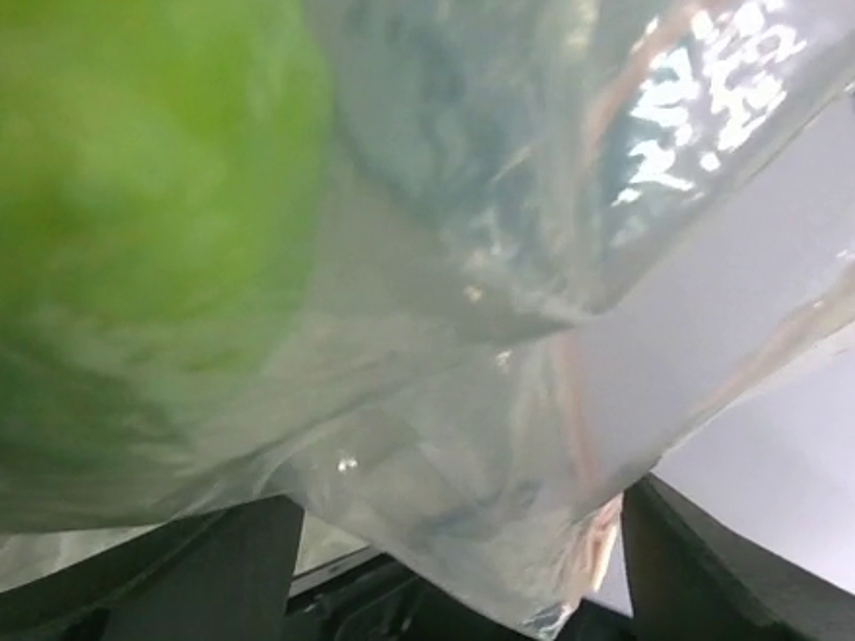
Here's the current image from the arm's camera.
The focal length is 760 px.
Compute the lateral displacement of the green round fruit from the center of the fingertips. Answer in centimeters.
left by 3.0 centimetres
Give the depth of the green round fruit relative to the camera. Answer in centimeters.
6.1 centimetres
